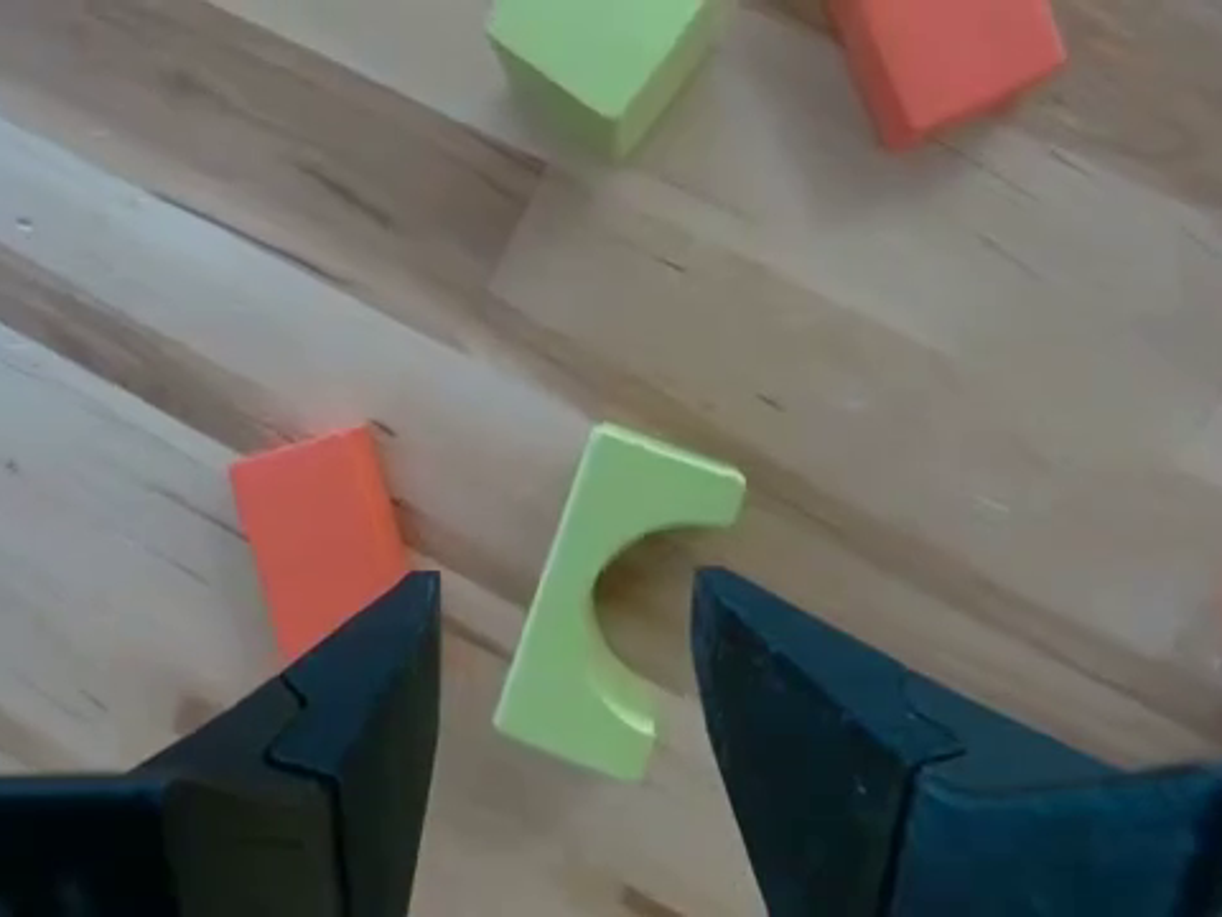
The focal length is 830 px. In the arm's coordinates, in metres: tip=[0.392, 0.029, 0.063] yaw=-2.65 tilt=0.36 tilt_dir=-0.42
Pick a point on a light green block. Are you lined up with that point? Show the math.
Light green block: at (647, 487)
Spot straight below the gripper: (610, 545)
Gap right in the image ≈ 0.007 m
Gap up in the image ≈ 0.011 m
Image right, in the arm's axes = (cos(yaw), sin(yaw)) = (cos(-2.65), sin(-2.65)) = (-0.882, -0.472)
Image up, in the arm's axes = (-sin(yaw), cos(yaw)) = (0.472, -0.882)
Move = gap right · image right + gap up · image up = 0.007 · (-0.882, -0.472) + 0.011 · (0.472, -0.882) = (-0.001, -0.013) m
Target = tip + move = (0.392, 0.029) + (-0.001, -0.013) = (0.391, 0.016) m
Length of the move = √((-0.001)² + (-0.013)²) = 0.013 m
Lined up (within 0.02 m)? 0.013 < 0.02, so yes
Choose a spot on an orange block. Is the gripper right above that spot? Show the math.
Orange block: at (309, 487)
Spot straight below the gripper: (610, 545)
Gap right in the image ≈ -0.064 m
Gap up in the image ≈ 0.008 m
Image right, in the arm's axes = (cos(yaw), sin(yaw)) = (cos(-2.65), sin(-2.65)) = (-0.882, -0.472)
Image up, in the arm's axes = (-sin(yaw), cos(yaw)) = (0.472, -0.882)
Move = gap right · image right + gap up · image up = -0.064 · (-0.882, -0.472) + 0.008 · (0.472, -0.882) = (0.060, 0.023) m
Target = tip + move = (0.392, 0.029) + (0.060, 0.023) = (0.452, 0.052) m
Length of the move = √(0.060² + 0.023²) = 0.064 m
Lined up (within 0.02 m)? 0.064 ≥ 0.02, so no
